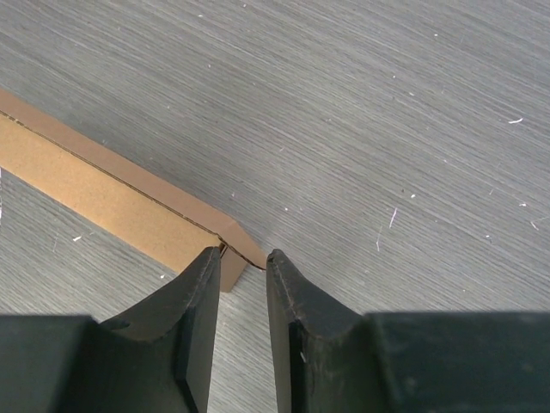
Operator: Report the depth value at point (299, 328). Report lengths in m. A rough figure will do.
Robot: 0.07 metres.
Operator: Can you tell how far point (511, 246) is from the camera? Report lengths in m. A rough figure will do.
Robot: 0.30 metres.
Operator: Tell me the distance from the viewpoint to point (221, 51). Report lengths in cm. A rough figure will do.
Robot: 34 centimetres.
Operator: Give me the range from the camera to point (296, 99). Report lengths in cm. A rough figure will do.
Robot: 33 centimetres.
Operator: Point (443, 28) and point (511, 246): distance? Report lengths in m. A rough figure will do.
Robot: 0.20 metres.
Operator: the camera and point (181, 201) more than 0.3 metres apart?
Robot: No.
